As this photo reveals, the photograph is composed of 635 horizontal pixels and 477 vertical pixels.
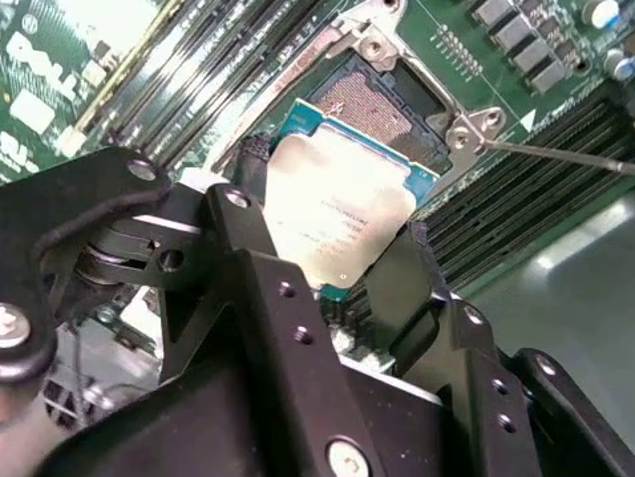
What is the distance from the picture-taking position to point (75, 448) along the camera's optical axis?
0.057 m

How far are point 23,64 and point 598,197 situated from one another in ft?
0.721

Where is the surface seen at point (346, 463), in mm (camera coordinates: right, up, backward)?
(3, -27, -62)

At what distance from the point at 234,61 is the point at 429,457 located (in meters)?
0.142

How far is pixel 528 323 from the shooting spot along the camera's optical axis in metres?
0.213

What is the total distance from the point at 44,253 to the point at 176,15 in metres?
0.121

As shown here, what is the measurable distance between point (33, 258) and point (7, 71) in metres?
0.143

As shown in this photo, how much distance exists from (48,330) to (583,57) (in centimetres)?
18.6

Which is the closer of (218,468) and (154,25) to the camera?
(218,468)

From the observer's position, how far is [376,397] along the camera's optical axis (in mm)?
85

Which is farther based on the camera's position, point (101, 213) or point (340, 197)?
point (340, 197)

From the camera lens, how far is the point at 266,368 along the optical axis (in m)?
0.071

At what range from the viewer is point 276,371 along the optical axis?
7.0 cm

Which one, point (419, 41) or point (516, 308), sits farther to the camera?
point (516, 308)

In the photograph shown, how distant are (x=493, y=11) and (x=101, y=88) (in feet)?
0.439

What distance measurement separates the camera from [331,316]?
0.761ft

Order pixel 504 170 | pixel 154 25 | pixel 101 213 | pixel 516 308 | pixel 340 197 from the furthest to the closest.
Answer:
pixel 516 308 → pixel 504 170 → pixel 154 25 → pixel 340 197 → pixel 101 213

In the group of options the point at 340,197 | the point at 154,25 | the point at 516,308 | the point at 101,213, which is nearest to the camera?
the point at 101,213

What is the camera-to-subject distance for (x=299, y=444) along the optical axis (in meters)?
0.061

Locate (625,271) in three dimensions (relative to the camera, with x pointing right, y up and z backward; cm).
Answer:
(11.3, -1.2, -19.9)

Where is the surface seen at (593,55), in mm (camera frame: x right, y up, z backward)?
(93, 62, -182)

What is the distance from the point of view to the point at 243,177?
0.421ft

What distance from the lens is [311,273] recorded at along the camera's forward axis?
160 mm
